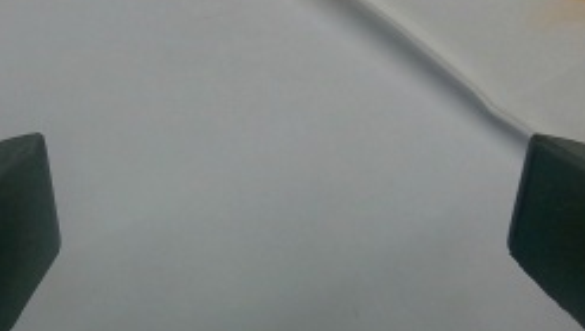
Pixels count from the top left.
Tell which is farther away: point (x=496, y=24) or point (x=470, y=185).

point (x=496, y=24)

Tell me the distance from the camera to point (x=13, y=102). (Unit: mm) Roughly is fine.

190

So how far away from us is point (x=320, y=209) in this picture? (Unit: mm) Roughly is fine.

161

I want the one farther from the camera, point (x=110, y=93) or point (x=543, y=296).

point (x=110, y=93)

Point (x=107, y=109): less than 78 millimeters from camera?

no

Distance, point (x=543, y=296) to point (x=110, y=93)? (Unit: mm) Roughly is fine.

161

